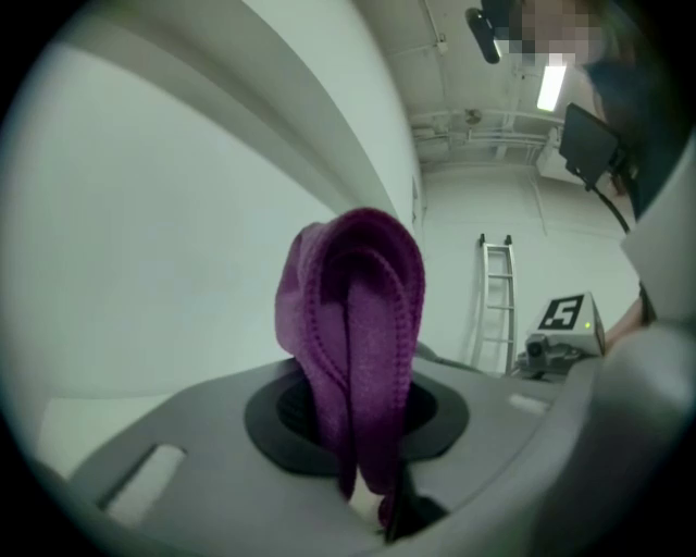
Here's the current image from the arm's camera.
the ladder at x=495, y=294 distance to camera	1471mm.
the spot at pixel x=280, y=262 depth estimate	415mm.
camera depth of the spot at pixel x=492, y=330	1423mm.
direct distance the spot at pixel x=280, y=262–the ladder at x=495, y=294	2135mm.
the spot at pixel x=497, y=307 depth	1365mm.
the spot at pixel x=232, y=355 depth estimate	310mm.
